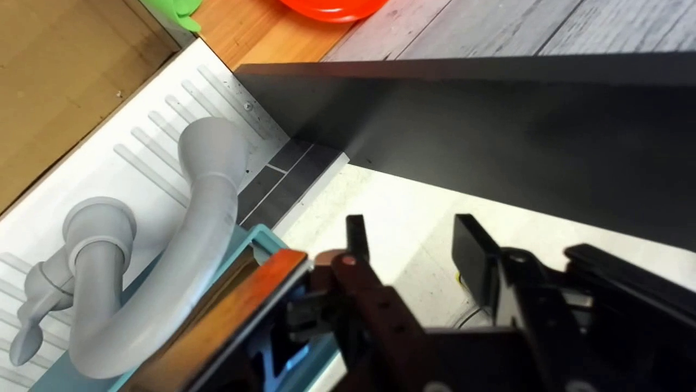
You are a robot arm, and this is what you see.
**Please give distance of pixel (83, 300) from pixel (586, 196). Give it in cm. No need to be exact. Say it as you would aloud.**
Twenty-four centimetres

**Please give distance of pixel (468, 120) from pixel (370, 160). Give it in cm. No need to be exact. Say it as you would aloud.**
Twelve centimetres

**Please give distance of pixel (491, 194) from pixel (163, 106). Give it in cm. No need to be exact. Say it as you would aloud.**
Twenty-six centimetres

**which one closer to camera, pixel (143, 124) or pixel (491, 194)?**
Pixel (491, 194)

